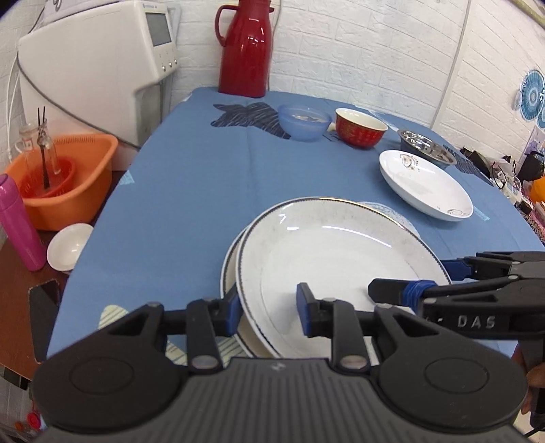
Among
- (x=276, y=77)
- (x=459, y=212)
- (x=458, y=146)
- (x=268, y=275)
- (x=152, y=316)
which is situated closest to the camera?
(x=152, y=316)

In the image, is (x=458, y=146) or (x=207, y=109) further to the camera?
(x=458, y=146)

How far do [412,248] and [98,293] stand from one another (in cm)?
27.5

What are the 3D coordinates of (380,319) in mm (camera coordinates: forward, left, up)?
(83, -36, -34)

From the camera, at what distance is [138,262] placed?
19.8cm

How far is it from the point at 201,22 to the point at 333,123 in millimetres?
504

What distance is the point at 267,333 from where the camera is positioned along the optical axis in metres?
0.126

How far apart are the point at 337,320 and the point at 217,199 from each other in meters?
0.223

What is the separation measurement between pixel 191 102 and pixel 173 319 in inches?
23.27

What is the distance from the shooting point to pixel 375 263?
203 mm

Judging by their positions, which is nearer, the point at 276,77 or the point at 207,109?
the point at 207,109

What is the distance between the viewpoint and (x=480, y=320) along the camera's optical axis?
0.291ft

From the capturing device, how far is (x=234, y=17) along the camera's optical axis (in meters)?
0.489

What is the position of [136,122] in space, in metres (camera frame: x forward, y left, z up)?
(0.520, 0.362, 0.260)

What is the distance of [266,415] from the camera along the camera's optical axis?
4.2 cm

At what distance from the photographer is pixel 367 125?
486 millimetres

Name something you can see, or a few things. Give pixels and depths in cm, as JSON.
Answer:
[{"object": "blue tablecloth", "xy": [204, 191], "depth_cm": 28.6}]

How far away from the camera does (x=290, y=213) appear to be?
204mm
